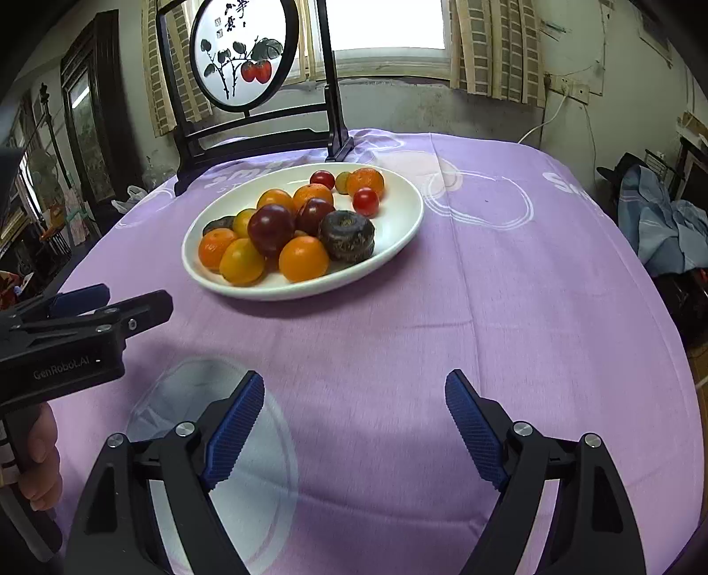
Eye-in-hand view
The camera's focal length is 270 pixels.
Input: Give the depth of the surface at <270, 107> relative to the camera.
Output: 0.888 m
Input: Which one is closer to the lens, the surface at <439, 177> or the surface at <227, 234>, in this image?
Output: The surface at <227, 234>
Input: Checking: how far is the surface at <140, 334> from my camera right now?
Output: 0.209 m
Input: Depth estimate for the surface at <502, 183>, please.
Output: 0.320 m
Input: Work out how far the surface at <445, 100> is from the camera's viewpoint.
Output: 0.769 m
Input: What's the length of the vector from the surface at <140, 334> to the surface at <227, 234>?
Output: 0.136 m
